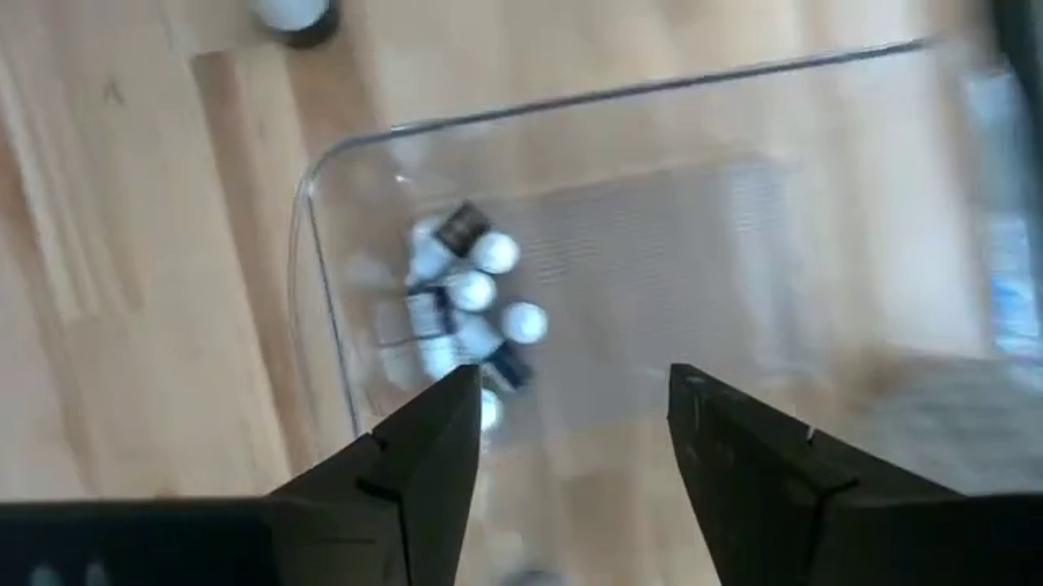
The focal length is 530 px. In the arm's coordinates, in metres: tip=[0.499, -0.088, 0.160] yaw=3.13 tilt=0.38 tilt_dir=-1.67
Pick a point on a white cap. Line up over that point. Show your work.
White cap: at (523, 326)
Spot straight below the gripper: (537, 337)
Offset right in the picture ≈ -0.008 m
Offset up in the picture ≈ 0.008 m
Picture right, in the arm's axes = (cos(yaw), sin(yaw)) = (cos(3.13), sin(3.13)) = (-1.000, 0.012)
Picture up, in the arm's axes = (-sin(yaw), cos(yaw)) = (-0.012, -1.000)
Move = offset right · picture right + offset up · picture up = -0.008 · (-1.000, 0.012) + 0.008 · (-0.012, -1.000) = (0.008, -0.008) m
New position = tip + move = (0.499, -0.088) + (0.008, -0.008) = (0.507, -0.096) m
Distance to move = √(0.008² + (-0.008)²) = 0.011 m
Already lined up (within 0.02 m)? 0.011 < 0.02, so yes
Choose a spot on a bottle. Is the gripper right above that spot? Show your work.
Bottle: at (305, 33)
Spot straight below the gripper: (537, 337)
Offset right in the picture ≈ -0.113 m
Offset up in the picture ≈ 0.148 m
Picture right, in the arm's axes = (cos(yaw), sin(yaw)) = (cos(3.13), sin(3.13)) = (-1.000, 0.012)
Picture up, in the arm's axes = (-sin(yaw), cos(yaw)) = (-0.012, -1.000)
Move = offset right · picture right + offset up · picture up = -0.113 · (-1.000, 0.012) + 0.148 · (-0.012, -1.000) = (0.111, -0.149) m
New position = tip + move = (0.499, -0.088) + (0.111, -0.149) = (0.610, -0.237) m
Distance to move = √(0.111² + (-0.149)²) = 0.186 m
Lined up (within 0.02 m)? 0.186 ≥ 0.02, so no
